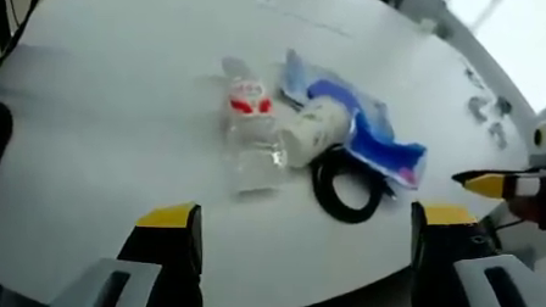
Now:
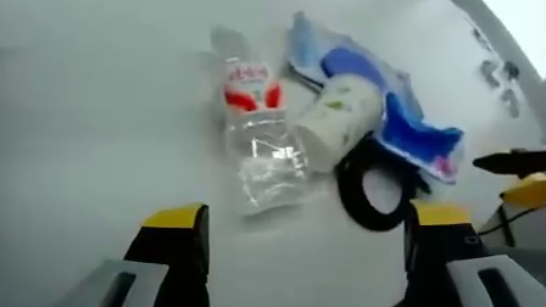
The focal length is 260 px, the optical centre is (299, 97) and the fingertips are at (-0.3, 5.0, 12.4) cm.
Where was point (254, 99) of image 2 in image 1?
[250, 105]
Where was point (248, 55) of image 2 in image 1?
[248, 75]
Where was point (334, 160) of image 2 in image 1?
[307, 158]
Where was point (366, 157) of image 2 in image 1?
[337, 163]
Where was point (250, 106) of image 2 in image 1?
[247, 110]
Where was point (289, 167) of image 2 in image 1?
[273, 158]
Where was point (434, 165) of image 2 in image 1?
[399, 174]
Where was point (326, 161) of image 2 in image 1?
[300, 158]
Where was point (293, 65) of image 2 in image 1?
[283, 90]
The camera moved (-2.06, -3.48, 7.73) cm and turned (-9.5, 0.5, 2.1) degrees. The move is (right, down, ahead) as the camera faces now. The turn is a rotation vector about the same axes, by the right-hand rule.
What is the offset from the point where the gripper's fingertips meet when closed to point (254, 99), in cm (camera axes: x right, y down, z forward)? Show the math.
Match in image 1: (250, 105)
Lens distortion: small
Corrected for the turn = (250, 105) rotated by (9.5, -0.5, -2.1) degrees = (247, 64)
Shift in y = 64 - 99 = -35 px
Pixels from centre = 64 - 97 = -33 px
Depth = (focal length × move down - pixels from centre × move ahead) / shift = (260 × (-3.48) - (-33) × 7.73) / (-35) = (-904.8 - (-255.09)) / (-35) = -649.71 / (-35) = 18.6 cm
Right of the camera = (x - centre x) × depth / focal length = (254 - 299) × 18.6 / 260 = -3.2 cm
Down from the camera = (y - centre y) × depth / focal length = (99 - 97) × 18.6 / 260 = 0.1 cm
From the fingertips = (right, down, depth) - fingertips = (-3.2, 0.1, 18.6) - (-0.3, 5.0, 12.4) = (-2.9, -4.9, 6.2) cm
Between the fingers? no
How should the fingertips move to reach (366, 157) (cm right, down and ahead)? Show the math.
Match in image 1: (337, 163)
Lens distortion: small
Corrected for the turn = (337, 163) rotated by (9.5, -0.5, -2.1) degrees = (335, 117)
Shift in y = 117 - 157 = -40 px
Pixels from centre = 117 - 97 = 20 px
Depth = (focal length × move down - pixels from centre × move ahead) / shift = (260 × (-3.48) - 20 × 7.73) / (-40) = (-904.8 - 154.6) / (-40) = -1059.4 / (-40) = 26.5 cm
Right of the camera ≈ 7.1 cm
Down from the camera ≈ 6.5 cm
From the fingertips = (right, down, depth) - fingertips = (7.1, 6.5, 26.5) - (-0.3, 5.0, 12.4) = (7.4, 1.5, 14.1) cm
Between the fingers? no
